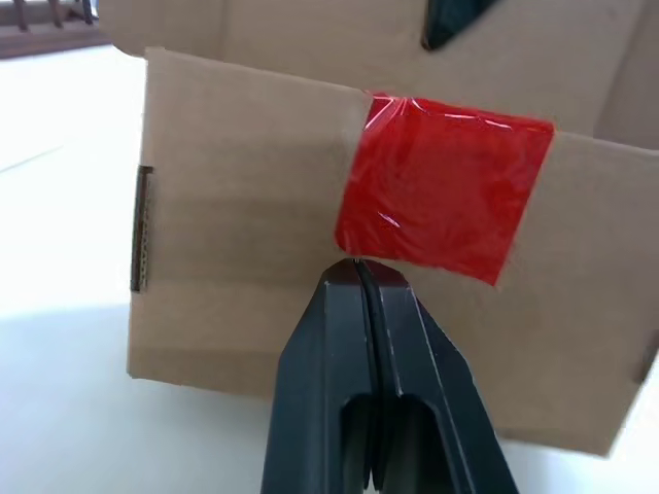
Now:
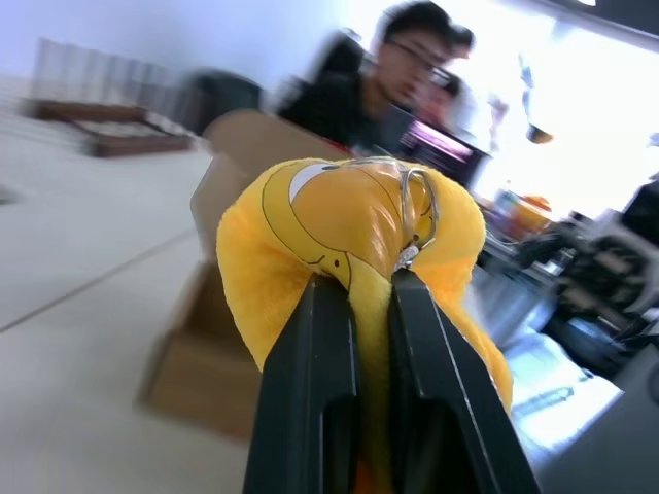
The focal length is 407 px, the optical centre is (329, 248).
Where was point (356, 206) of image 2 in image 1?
moved
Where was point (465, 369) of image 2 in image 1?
on the gripper
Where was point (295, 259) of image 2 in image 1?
moved
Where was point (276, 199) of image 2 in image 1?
moved
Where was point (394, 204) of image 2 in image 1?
moved
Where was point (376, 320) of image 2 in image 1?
moved
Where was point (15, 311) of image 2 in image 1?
out of view
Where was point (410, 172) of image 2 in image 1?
moved
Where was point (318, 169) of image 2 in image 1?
moved
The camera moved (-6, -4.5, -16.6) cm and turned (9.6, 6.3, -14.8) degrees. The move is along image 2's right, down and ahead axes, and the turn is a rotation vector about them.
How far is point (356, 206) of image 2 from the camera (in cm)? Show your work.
In image 1: it moved, so can't triangulate
Depth ~ 8.8 cm
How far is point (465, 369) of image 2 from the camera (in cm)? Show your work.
In image 1: it moves with the camera, so can't triangulate
Depth ~ 6.1 cm
